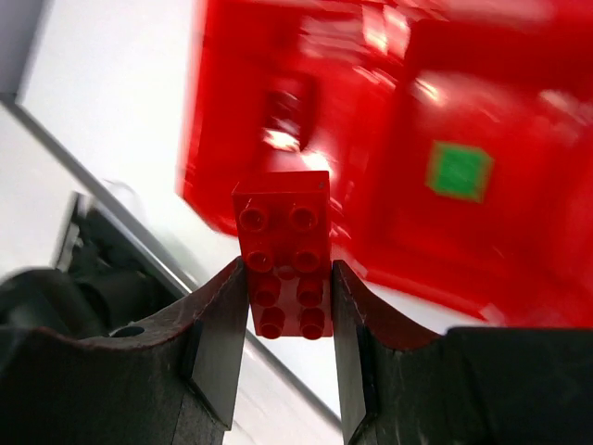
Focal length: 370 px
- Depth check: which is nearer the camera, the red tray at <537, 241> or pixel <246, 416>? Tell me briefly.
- I'd say the red tray at <537, 241>.
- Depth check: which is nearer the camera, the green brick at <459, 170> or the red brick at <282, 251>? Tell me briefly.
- I'd say the red brick.
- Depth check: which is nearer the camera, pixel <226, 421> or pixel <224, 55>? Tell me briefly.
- I'd say pixel <226, 421>.
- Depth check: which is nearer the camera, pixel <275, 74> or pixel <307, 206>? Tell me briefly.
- I'd say pixel <307, 206>.
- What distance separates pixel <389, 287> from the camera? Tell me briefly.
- Looks like 256 mm.
